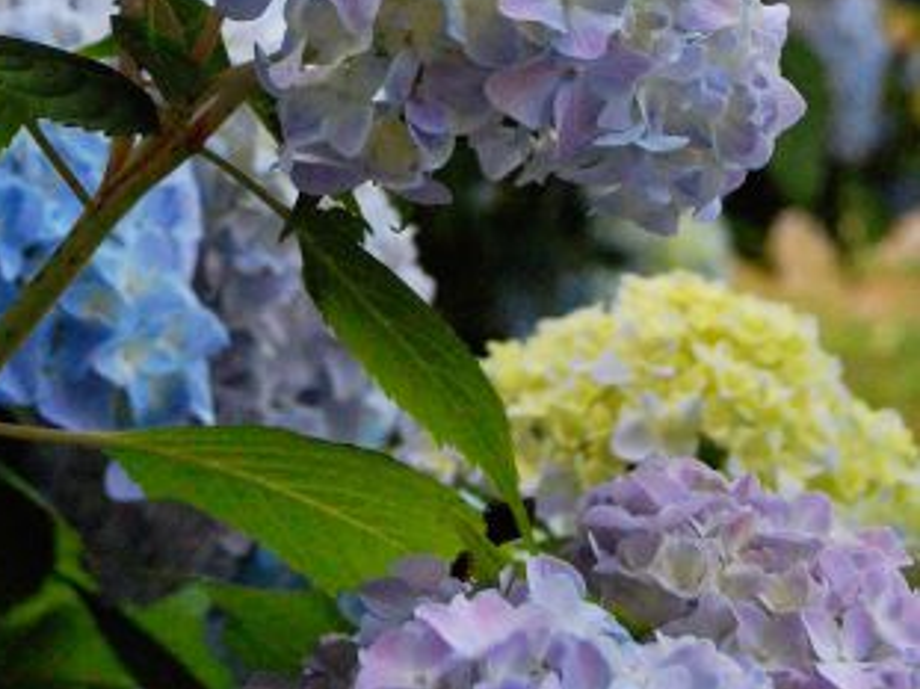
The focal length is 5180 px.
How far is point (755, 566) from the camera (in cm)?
98.7
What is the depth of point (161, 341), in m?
1.12
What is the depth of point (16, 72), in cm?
96.8
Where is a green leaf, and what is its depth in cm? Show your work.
Pixel: (303, 498)
Edge pixels: (93, 442), (492, 548)
Size in pixels = √((492 − 93)² + (548 − 442)²) = 413 px
Actual size ≈ 8.0 cm
Distance from the camera = focal length × actual size ÷ size in pixels = 5180 × 8.0 ÷ 413 = 100.3 cm
